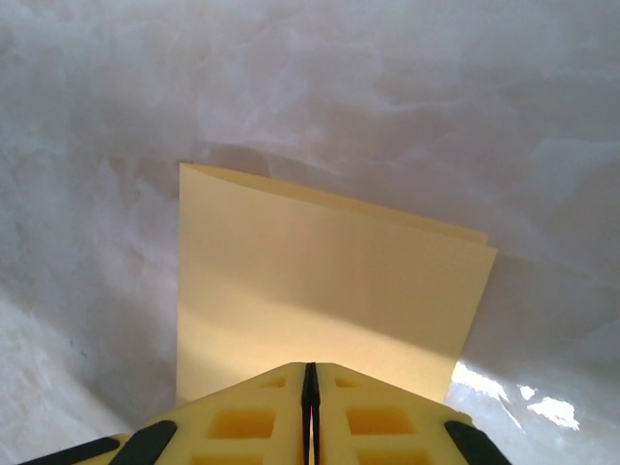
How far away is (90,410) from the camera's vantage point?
0.647 feet

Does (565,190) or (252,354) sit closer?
(565,190)

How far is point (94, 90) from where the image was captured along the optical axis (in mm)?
146

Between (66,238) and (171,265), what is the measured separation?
6.8 cm

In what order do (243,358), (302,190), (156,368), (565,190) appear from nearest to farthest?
(565,190) < (302,190) < (243,358) < (156,368)

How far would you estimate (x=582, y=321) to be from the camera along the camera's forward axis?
0.087 metres

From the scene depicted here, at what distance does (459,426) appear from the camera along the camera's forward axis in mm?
62

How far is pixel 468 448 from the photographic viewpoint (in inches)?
2.25

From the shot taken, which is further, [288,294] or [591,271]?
[288,294]

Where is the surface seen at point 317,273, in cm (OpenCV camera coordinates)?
(0.2, 1.1, 11.3)

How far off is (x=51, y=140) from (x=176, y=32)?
86 mm

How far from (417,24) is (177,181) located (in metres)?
0.091

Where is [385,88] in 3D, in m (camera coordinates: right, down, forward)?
(0.019, -0.038, 0.097)

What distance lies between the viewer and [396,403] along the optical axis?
7.0 centimetres

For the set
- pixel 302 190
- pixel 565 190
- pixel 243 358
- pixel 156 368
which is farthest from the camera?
pixel 156 368

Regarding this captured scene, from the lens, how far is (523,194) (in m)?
0.087

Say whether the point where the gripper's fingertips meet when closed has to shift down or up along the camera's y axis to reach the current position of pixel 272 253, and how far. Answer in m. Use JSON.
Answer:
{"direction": "up", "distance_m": 0.030}

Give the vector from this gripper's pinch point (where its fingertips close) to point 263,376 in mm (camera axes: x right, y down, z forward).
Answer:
(-11, -5, -11)

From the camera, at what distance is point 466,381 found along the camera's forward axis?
0.336 ft

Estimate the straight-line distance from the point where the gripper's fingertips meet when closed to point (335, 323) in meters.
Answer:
0.024

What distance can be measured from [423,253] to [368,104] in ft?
0.136

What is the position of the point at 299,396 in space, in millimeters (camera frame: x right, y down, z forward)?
(-2, 31, 73)

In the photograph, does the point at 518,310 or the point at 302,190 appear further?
the point at 302,190

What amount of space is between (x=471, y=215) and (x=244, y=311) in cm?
7.8

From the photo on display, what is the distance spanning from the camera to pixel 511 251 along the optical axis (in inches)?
3.59

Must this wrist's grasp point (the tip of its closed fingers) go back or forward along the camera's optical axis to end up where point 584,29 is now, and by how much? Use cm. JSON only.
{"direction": "back", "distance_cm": 1.7}

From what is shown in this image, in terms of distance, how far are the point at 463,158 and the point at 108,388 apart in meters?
0.190
